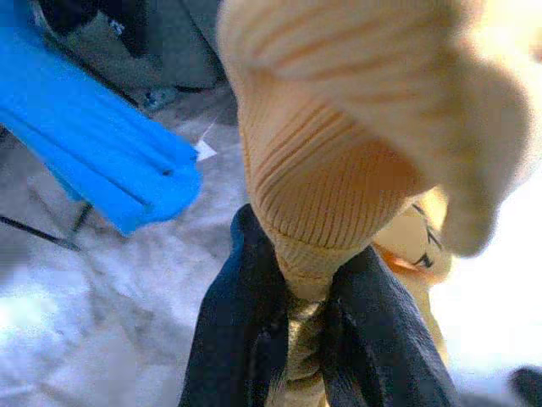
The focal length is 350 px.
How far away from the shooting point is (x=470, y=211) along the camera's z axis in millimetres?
75

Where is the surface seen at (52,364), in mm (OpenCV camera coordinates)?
(-580, 431, 907)

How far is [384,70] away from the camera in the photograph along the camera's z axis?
0.214 ft

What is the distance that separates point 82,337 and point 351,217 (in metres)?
1.059

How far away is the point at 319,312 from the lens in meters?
0.070

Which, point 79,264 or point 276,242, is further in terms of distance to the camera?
point 79,264

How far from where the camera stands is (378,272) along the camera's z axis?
65mm

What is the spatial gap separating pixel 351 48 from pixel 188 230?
932 mm

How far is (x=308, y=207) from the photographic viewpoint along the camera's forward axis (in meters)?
0.059

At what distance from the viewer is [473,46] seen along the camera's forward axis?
62 mm

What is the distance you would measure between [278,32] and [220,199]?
919 millimetres

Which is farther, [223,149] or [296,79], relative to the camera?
[223,149]

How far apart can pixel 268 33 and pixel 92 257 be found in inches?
43.91

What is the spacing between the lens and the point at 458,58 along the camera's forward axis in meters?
0.062

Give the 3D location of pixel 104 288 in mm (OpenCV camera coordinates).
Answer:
(-468, 243, 957)

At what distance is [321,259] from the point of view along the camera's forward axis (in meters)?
0.062

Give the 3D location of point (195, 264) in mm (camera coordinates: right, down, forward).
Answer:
(-202, 166, 900)

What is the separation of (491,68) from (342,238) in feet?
0.138

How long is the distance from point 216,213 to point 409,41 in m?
0.914

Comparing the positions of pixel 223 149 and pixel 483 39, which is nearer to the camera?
pixel 483 39

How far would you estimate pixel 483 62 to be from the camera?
0.063 meters
